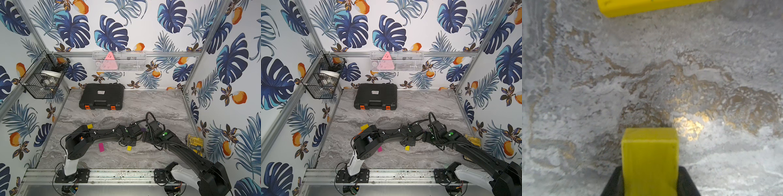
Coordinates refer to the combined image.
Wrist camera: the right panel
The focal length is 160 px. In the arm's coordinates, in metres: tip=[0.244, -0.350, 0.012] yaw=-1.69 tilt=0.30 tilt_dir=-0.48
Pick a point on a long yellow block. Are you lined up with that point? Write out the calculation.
Long yellow block: pixel (650, 149)
Where the gripper would land: (651, 176)
Gap right in the image ≈ -0.002 m
Gap up in the image ≈ 0.026 m
Image right, in the arm's axes = (cos(yaw), sin(yaw)) = (cos(-1.69), sin(-1.69)) = (-0.119, -0.993)
Image up, in the arm's axes = (-sin(yaw), cos(yaw)) = (0.993, -0.119)
Move = gap right × image right + gap up × image up = -0.002 × (-0.119, -0.993) + 0.026 × (0.993, -0.119) = (0.026, -0.001) m
Goal = tip + move = (0.244, -0.350) + (0.026, -0.001) = (0.270, -0.351) m
Length of the move = √(0.026² + (-0.001)²) = 0.026 m
Lined up (within 0.02 m)? 0.026 ≥ 0.02, so no
